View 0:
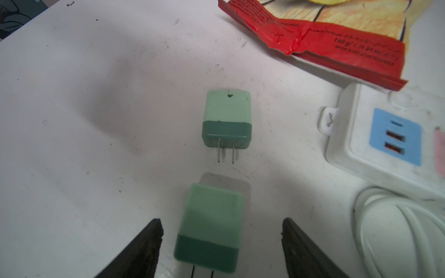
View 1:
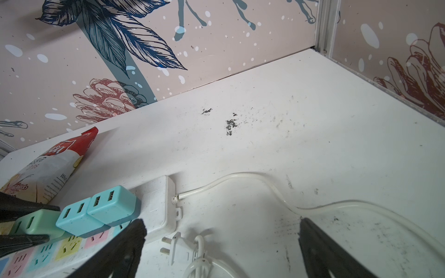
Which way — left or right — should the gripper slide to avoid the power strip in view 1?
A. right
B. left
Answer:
A.
